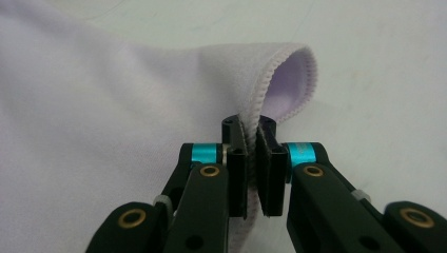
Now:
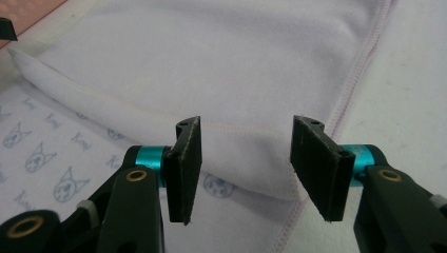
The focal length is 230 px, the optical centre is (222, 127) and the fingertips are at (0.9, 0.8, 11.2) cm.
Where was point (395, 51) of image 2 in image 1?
[357, 71]
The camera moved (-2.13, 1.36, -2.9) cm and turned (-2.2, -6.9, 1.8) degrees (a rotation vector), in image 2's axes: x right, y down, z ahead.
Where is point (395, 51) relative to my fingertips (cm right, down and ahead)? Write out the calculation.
Match in image 1: (357, 71)
Lens distortion: small
Without the rotation = (357, 71) rotated by (2.2, 6.9, -1.8) degrees = (397, 51)
Disparity in x = 397 - 395 = 2 px, too small to triangulate
Depth ≈ 18.0 cm
Right of the camera ≈ 13.7 cm
Down from the camera ≈ -6.0 cm
Offset = (right, down, depth) - fingertips = (13.7, -6.0, 18.0) - (0.9, 0.8, 11.2) = (12.8, -6.8, 6.8) cm
Between the fingers? no
